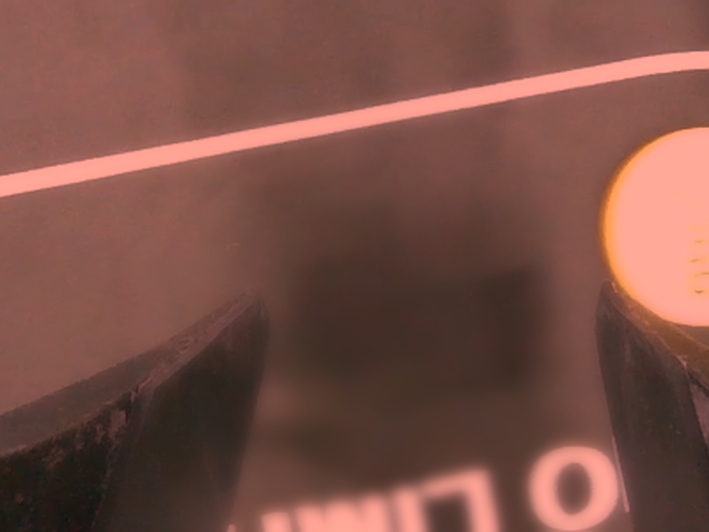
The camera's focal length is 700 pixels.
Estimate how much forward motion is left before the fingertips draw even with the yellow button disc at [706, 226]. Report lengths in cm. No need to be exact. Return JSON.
{"value_cm": 3}
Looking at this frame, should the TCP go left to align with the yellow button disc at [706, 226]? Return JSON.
{"value": false}
